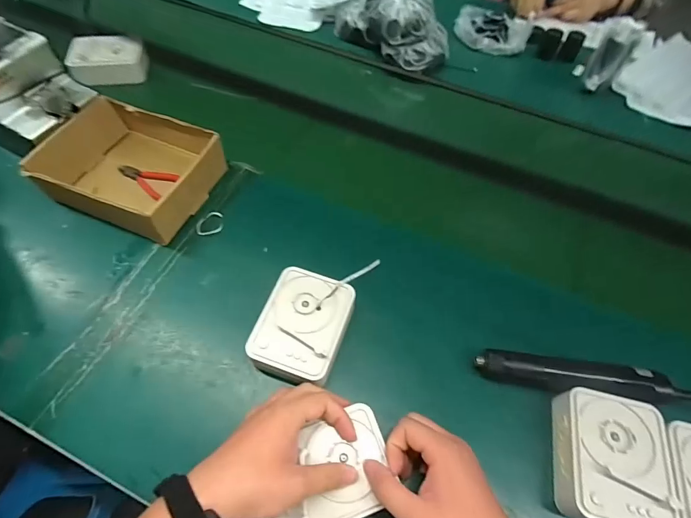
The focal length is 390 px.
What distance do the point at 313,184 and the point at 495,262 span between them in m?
0.321

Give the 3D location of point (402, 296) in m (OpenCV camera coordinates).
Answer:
(0.092, 0.061, 0.619)

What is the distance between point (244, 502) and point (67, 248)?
1.469 feet

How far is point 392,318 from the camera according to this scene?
613mm

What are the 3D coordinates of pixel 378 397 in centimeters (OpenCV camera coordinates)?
(5.1, 21.5, 59.6)

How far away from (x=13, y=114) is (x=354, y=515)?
68.3 cm

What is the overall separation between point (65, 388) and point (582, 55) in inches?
45.07

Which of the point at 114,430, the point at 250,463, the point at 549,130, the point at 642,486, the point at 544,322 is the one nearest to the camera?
the point at 250,463

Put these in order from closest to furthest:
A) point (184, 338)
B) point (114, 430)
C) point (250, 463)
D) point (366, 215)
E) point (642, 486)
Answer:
1. point (250, 463)
2. point (642, 486)
3. point (114, 430)
4. point (184, 338)
5. point (366, 215)

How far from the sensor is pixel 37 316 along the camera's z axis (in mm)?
492

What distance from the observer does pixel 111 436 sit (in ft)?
1.380

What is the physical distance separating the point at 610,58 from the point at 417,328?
2.128 feet

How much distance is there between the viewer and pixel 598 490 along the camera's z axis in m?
0.374

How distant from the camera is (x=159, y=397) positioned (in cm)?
44.6

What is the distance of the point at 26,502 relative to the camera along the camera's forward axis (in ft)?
2.178

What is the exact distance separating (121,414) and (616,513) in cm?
51.8

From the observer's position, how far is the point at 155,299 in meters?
0.508

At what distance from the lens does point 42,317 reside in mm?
491

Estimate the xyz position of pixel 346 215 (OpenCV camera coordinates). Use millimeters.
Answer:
(2, -74, 663)

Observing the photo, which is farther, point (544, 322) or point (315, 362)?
point (544, 322)

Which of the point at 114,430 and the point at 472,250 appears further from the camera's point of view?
the point at 472,250

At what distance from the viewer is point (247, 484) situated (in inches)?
12.22
